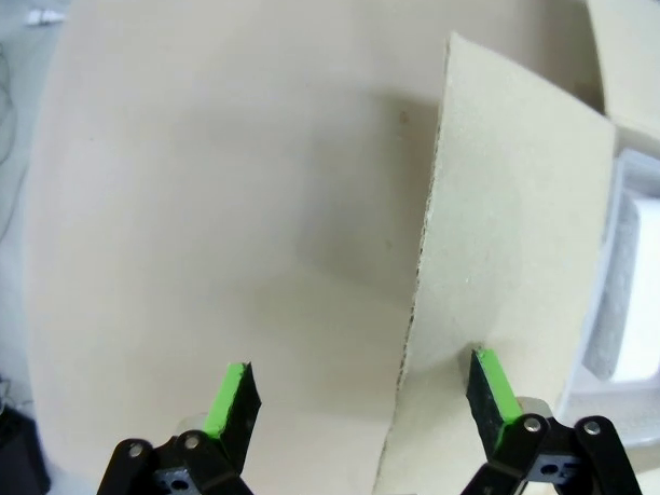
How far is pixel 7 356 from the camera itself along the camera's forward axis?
1.120 feet

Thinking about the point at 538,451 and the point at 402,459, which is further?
the point at 402,459

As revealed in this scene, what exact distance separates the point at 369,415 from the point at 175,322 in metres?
0.177

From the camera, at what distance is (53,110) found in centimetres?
27.6

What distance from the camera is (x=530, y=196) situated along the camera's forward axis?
0.485 ft

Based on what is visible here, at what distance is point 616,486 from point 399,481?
0.365 feet

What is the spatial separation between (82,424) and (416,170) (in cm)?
40.2

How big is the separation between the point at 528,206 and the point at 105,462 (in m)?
0.444

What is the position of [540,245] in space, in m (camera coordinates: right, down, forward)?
(0.091, -0.001, 0.153)

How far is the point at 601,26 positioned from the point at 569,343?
0.193 metres

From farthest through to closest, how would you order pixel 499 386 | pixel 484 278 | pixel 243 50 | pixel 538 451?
pixel 243 50
pixel 484 278
pixel 499 386
pixel 538 451

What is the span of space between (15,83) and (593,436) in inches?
20.23

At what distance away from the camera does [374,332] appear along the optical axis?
29.2cm

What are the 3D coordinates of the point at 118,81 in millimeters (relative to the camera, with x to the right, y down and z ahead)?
(-175, -138, 271)

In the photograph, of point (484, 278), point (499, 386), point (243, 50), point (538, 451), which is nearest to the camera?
point (538, 451)

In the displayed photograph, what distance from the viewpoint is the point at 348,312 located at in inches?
11.44

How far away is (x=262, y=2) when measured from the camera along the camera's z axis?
0.259 metres

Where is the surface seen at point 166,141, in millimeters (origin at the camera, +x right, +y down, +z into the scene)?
(-126, -82, 277)

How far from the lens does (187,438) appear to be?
0.097 metres

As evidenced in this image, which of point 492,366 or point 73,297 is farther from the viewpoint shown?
point 73,297

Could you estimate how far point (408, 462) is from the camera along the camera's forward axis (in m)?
0.154

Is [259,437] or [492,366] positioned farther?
[259,437]

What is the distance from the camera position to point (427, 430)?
0.502 feet
